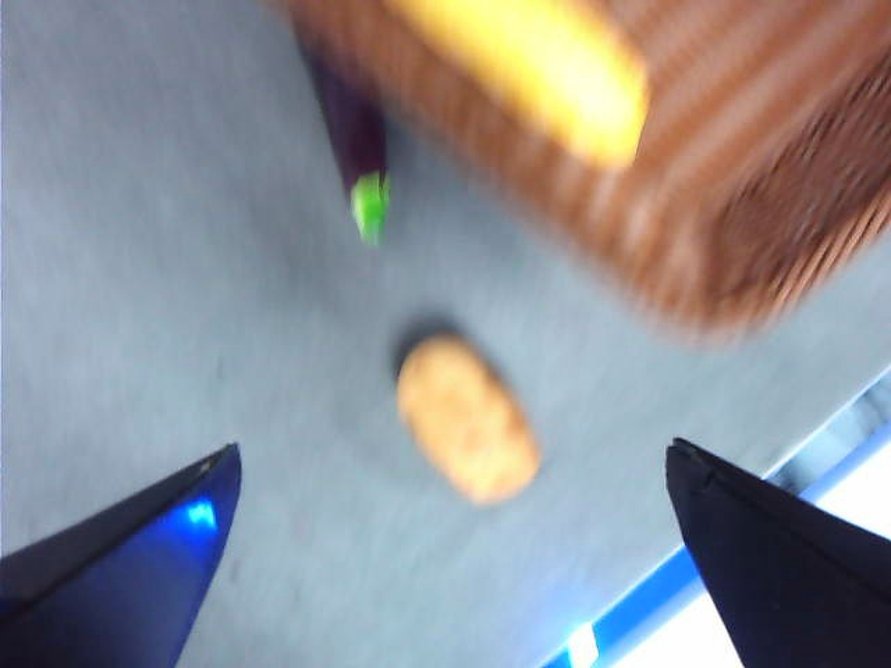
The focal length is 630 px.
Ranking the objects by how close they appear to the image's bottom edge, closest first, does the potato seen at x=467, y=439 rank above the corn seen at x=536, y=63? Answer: yes
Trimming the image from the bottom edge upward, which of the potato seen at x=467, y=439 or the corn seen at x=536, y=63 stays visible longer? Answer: the corn
